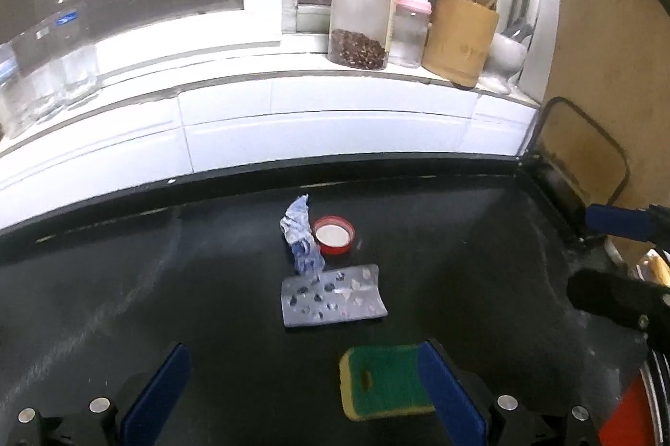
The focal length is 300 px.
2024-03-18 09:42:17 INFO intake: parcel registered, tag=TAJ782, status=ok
Need depth of the black desk located at (155, 296) from the camera. No need to be exact.
around 0.31 m

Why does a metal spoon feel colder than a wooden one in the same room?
Metal conducts heat away from your hand faster than wood does.

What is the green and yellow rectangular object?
A kitchen sponge.

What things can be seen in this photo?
There is a sponge, a blister pack, a red lid, a crumpled wrapper, some jars, and clear bottles around a counter.

Quick check: width of the empty blister pack located at (332, 296)? No need to be exact.
around 0.06 m

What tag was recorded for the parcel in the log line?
The recorded tag was TAJ782.

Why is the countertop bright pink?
It isn't pink; it's black.

